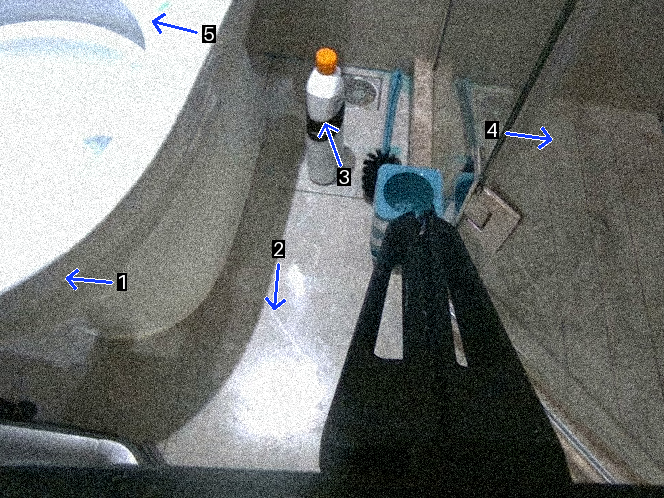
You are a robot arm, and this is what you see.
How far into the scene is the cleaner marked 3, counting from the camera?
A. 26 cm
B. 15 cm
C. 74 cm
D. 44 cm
C.

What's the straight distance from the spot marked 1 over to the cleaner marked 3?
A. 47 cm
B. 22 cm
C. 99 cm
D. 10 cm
A.

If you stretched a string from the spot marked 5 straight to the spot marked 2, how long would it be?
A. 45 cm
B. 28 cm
A.

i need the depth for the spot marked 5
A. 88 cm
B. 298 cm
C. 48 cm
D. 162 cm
C.

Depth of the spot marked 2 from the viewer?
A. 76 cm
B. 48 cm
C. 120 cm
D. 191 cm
A.

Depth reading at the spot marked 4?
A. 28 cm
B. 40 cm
B.

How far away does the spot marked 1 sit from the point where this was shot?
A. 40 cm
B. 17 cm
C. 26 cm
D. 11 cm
A.

